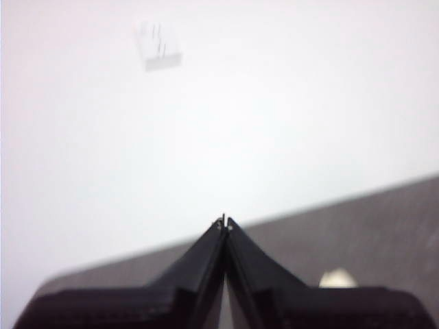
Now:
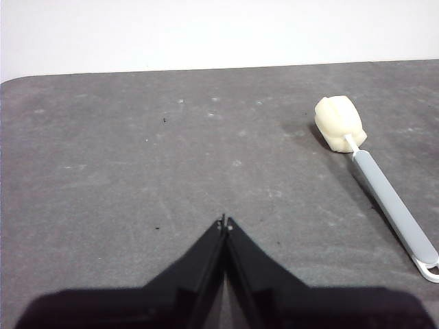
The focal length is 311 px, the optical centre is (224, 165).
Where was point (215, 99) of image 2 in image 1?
hidden
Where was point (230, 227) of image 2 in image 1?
on the gripper
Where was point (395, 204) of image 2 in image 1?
out of view
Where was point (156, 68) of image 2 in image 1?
[169, 245]
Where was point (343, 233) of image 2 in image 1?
out of view
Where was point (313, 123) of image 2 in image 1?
hidden
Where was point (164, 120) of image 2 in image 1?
hidden
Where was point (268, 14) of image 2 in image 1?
[256, 182]
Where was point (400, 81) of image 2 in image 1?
[384, 218]
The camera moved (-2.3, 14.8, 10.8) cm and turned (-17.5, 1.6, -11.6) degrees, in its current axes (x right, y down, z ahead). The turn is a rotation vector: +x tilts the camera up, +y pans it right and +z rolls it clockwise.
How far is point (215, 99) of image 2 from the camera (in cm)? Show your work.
Same point in image 1: hidden, so can't triangulate
Depth: about 59.4 cm
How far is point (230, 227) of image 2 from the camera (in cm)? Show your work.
Same point in image 1: it moves with the camera, so can't triangulate
Depth: about 11.8 cm
